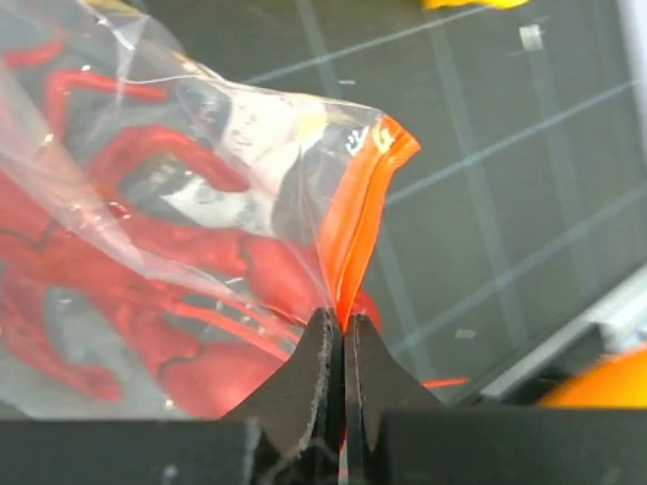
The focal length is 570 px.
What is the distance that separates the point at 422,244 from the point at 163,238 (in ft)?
0.757

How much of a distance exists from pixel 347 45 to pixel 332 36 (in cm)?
1.2

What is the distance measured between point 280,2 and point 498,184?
229 mm

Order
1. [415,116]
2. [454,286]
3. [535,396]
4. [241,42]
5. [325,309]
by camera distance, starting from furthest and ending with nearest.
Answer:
[535,396] → [454,286] → [415,116] → [241,42] → [325,309]

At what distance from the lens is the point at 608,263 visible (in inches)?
21.81

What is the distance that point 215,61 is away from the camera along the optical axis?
1.147 ft

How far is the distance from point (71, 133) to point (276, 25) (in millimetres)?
154

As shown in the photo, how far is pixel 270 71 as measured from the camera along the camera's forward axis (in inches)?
14.45

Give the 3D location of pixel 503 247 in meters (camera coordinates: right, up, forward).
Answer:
(0.155, -0.004, 0.479)

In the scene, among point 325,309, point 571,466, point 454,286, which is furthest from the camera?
point 454,286

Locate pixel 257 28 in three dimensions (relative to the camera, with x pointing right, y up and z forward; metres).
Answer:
(-0.041, 0.135, 0.361)

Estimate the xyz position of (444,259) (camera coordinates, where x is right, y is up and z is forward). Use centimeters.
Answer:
(9.6, -1.3, 44.7)

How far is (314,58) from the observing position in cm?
38.1

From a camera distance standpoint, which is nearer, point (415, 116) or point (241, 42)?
point (241, 42)

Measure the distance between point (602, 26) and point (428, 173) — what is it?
0.256 m

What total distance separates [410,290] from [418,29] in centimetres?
19.6

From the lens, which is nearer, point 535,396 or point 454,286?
point 454,286

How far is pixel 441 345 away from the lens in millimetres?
453

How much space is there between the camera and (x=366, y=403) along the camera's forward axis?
0.273 ft

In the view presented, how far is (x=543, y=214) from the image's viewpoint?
501 mm

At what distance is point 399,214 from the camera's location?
0.423 metres

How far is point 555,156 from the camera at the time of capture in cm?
50.3

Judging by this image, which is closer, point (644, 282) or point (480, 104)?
point (480, 104)
